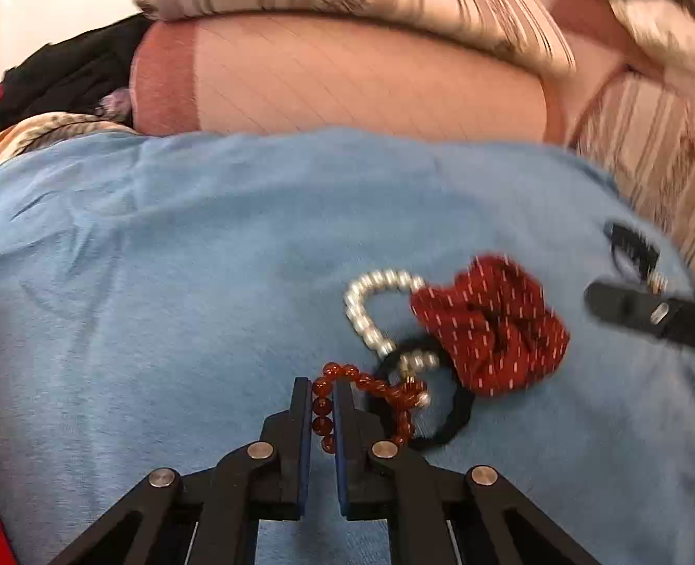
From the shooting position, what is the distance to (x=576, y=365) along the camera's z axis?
170 millimetres

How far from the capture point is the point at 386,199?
10.25 inches

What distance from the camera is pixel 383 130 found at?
17.02 inches

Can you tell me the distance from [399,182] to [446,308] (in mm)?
177

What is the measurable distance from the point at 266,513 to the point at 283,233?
171 millimetres

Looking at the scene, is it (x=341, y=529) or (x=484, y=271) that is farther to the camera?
(x=484, y=271)

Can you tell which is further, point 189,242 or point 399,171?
point 399,171

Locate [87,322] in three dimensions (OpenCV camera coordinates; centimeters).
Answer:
(-14.3, 1.9, 13.2)

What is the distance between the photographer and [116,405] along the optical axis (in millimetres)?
106

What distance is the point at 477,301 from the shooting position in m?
0.143

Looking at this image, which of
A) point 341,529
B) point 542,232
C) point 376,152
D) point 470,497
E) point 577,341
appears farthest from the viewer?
point 376,152

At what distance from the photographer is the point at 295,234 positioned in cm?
20.7

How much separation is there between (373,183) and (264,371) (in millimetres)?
201

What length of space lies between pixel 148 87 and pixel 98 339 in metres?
0.383

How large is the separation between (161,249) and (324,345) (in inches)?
4.83

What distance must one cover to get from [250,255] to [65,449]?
5.90 inches

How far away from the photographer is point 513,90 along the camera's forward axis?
44.9cm

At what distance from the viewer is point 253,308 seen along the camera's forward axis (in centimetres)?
15.9

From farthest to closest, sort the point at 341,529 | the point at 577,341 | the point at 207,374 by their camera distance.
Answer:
1. the point at 577,341
2. the point at 207,374
3. the point at 341,529

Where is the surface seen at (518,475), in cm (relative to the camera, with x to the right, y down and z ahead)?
(8.6, 9.1, 11.9)

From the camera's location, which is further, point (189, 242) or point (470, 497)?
point (189, 242)

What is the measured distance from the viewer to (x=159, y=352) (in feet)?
0.428

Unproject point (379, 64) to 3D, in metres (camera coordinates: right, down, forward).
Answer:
(0.051, -0.308, 0.375)
